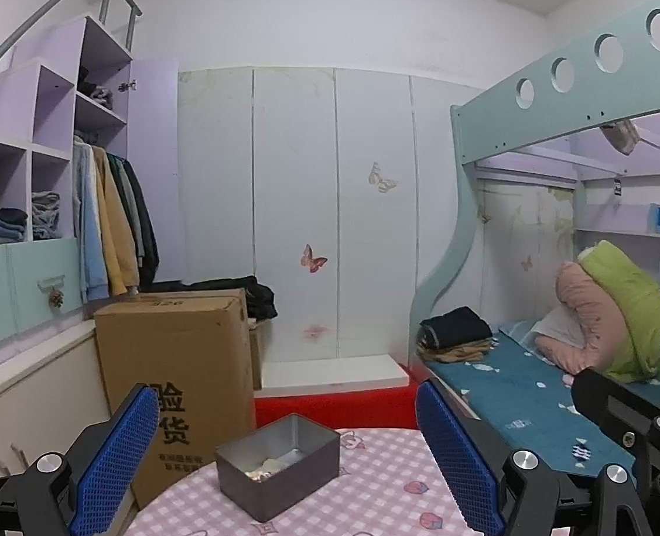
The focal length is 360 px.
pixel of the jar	No jar in this image.
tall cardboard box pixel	(178, 377)
